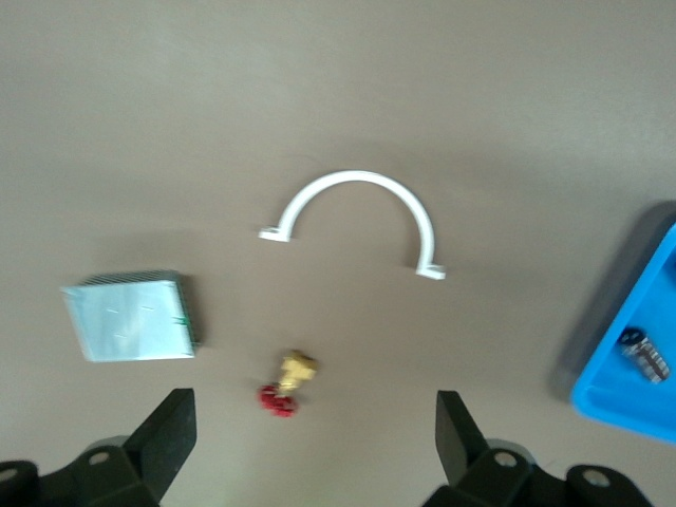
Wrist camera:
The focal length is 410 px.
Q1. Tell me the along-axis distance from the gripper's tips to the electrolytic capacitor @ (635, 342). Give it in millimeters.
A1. Roughly 279 mm ahead of the tips.

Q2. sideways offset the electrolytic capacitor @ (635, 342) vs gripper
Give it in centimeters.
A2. Roughly 33.3 cm to the right.

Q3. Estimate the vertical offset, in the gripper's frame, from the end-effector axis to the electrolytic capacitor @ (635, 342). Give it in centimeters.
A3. It's 5.6 cm down.

